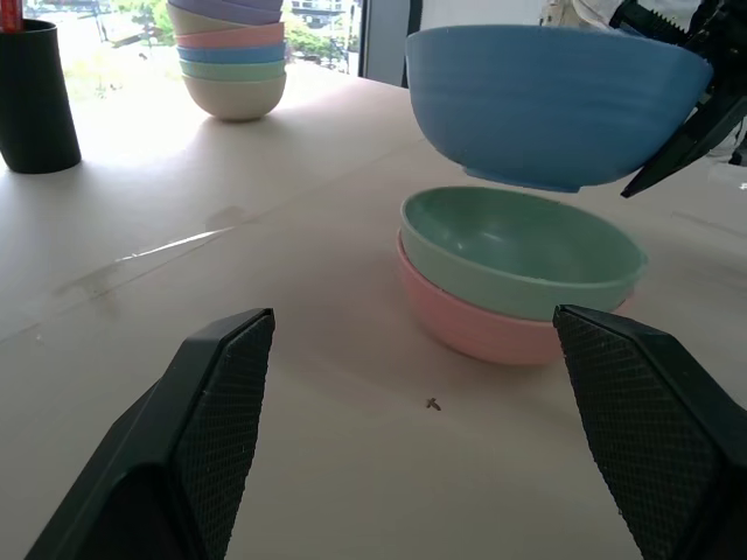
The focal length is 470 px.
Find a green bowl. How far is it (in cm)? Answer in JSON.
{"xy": [515, 253], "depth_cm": 30.4}
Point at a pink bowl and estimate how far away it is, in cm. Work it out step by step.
Location: (258, 35)
Opposite edges: (180, 45), (283, 32)
Size in the image = √((283 − 180)² + (45 − 32)²) = 104 px
Physical size ≈ 11.3 cm
Distance from the camera = focal length × physical size / size in the image = 470 × 11.3 / 104 = 51.1 cm
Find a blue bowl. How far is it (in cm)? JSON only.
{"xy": [564, 110], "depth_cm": 20.1}
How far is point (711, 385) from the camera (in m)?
0.065
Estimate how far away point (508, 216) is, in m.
0.308
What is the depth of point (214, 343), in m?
0.076
